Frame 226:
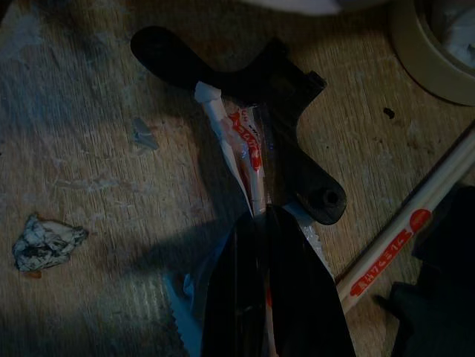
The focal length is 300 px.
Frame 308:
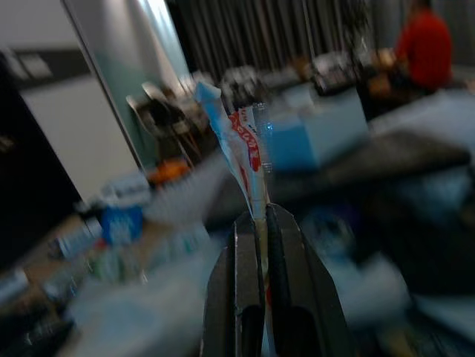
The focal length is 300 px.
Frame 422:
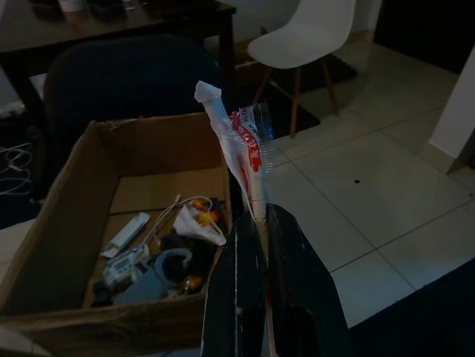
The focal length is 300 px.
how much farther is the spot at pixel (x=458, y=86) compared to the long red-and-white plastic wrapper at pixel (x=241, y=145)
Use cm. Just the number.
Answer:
104.9
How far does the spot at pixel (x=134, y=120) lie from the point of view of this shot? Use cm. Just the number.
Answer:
68.3
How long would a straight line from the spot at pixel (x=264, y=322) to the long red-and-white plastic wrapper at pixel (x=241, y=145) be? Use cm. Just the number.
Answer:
5.8
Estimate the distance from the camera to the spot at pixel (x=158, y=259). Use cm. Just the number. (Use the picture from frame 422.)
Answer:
50.4
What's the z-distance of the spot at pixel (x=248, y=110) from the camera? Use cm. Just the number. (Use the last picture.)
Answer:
11.9
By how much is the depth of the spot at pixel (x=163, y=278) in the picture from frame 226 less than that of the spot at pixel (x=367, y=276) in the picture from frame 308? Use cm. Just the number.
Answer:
10.1
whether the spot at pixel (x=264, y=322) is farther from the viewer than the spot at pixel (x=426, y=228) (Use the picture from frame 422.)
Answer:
nope
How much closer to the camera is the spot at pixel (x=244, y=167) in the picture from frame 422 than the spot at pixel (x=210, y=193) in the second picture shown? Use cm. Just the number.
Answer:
28.3
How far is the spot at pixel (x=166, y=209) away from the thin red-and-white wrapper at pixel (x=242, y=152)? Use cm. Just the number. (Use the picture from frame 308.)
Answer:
30.5
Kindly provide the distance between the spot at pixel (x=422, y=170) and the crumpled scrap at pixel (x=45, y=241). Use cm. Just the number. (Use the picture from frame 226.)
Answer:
18.8
